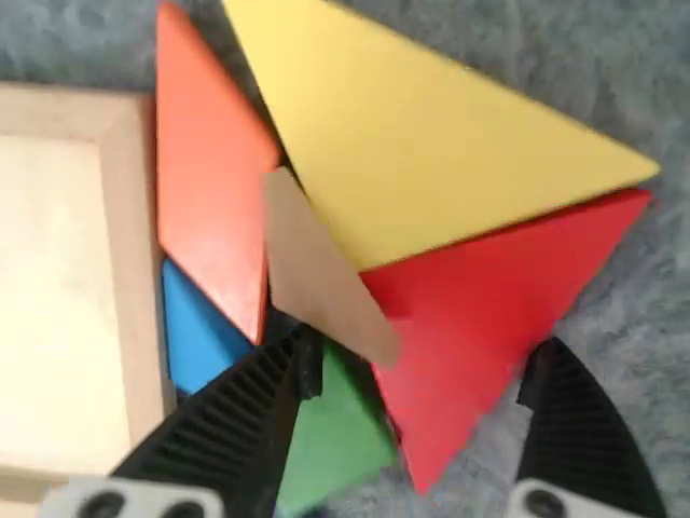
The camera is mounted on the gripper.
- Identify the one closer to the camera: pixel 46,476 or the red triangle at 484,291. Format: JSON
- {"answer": "red triangle at 484,291"}
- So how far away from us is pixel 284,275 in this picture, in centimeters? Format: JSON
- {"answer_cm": 11.3}
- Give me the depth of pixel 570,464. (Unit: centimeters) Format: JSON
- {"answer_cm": 8.2}
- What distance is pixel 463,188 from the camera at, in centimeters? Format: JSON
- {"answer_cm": 10.0}
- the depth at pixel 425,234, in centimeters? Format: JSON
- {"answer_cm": 10.5}
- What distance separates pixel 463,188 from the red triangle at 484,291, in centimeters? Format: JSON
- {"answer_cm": 2.5}
